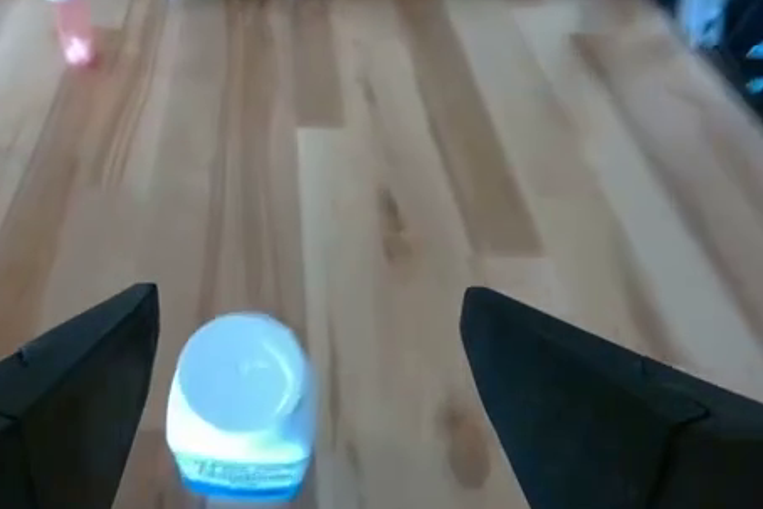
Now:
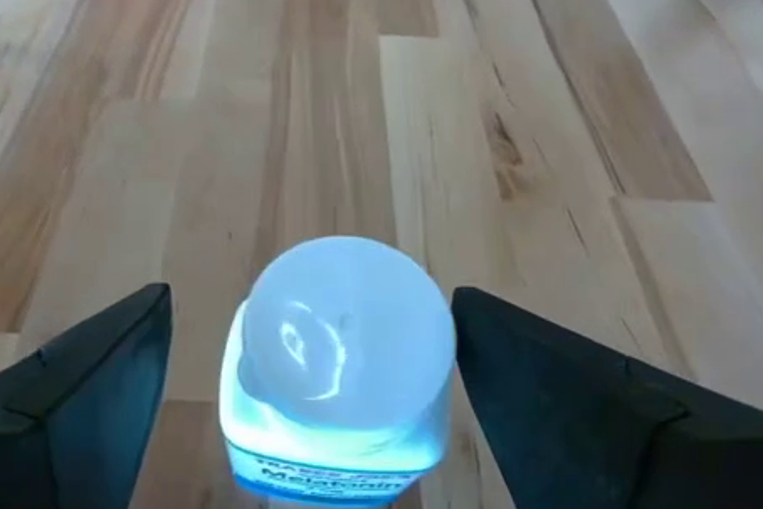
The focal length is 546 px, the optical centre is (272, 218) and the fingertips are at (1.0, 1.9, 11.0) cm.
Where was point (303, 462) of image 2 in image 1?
[217, 460]
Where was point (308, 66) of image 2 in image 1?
[239, 156]
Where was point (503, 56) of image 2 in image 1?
[394, 142]
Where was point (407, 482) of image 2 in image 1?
[296, 475]
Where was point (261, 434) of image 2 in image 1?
[195, 437]
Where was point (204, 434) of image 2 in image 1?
[158, 455]
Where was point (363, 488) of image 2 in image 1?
[267, 480]
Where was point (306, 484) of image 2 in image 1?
[230, 479]
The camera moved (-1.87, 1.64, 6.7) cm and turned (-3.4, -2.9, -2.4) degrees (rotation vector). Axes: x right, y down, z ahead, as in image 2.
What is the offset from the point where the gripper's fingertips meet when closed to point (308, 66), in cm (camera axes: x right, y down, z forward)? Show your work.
Match in image 1: (239, 156)
Lens distortion: small
With the camera's turn undone = (239, 156) rotated by (3.4, 2.9, 2.4) degrees = (270, 122)
Shift in y = 122 - 66 = 56 px
Pixels from centre = 122 - 218 = -96 px
Depth = (focal length * move down - pixels from centre * move ahead) / shift = (546 * 1.64 - (-96) * 6.7) / 56 = (895.44 - (-643.2)) / 56 = 1538.64 / 56 = 27.5 cm
Right of the camera = (x - centre x) * depth / focal length = (308 - 272) * 27.5 / 546 = 1.8 cm
Down from the camera = (y - centre y) * depth / focal length = (66 - 218) * 27.5 / 546 = -7.7 cm
From the fingertips = (right, down, depth) - fingertips = (1.8, -7.7, 27.5) - (1.0, 1.9, 11.0) = (0.8, -9.6, 16.5) cm
Is that point where the fingertips would close? no
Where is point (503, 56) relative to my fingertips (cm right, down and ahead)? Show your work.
Match in image 1: (394, 142)
Lens distortion: small
With the camera's turn undone = (394, 142) rotated by (3.4, 2.9, 2.4) degrees = (429, 113)
Shift in x = 429 - 503 = -74 px
Pixels from centre = 429 - 272 = 157 px
Depth = (focal length * move right - pixels from centre * move ahead) / shift = (546 * (-1.87) - 157 * 6.7) / (-74) = (-1021.02 - 1051.9) / (-74) = -2072.92 / (-74) = 28.0 cm
Right of the camera = (x - centre x) * depth / focal length = (503 - 272) * 28.0 / 546 = 11.8 cm
Down from the camera = (y - centre y) * depth / focal length = (56 - 218) * 28.0 / 546 = -8.3 cm
From the fingertips = (right, down, depth) - fingertips = (11.8, -8.3, 28.0) - (1.0, 1.9, 11.0) = (10.8, -10.2, 17.0) cm
Is that point where the fingertips would close? no
